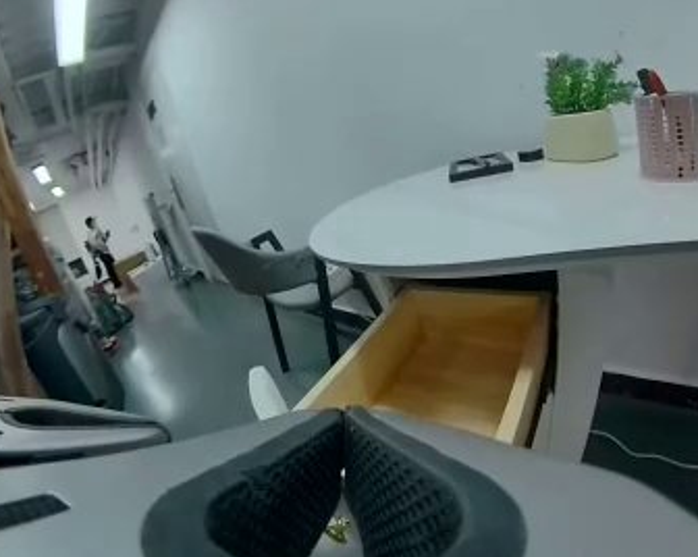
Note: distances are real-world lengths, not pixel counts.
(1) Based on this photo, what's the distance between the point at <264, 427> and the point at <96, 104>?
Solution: About 451.3 cm.
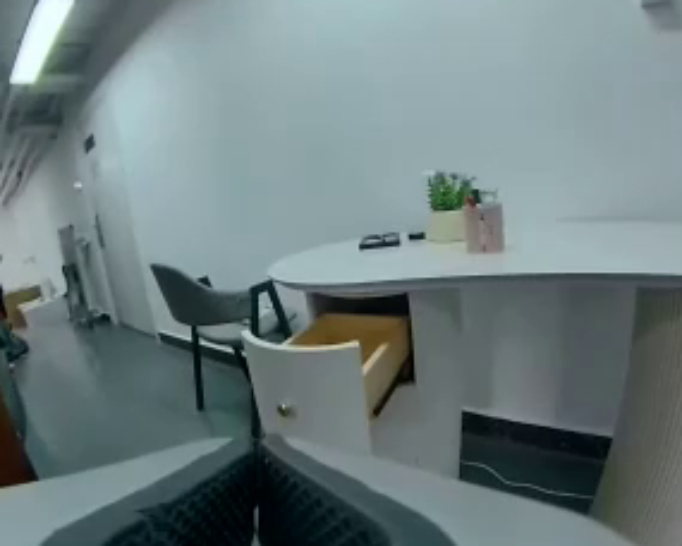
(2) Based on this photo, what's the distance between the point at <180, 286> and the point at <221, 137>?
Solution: About 90.6 cm.
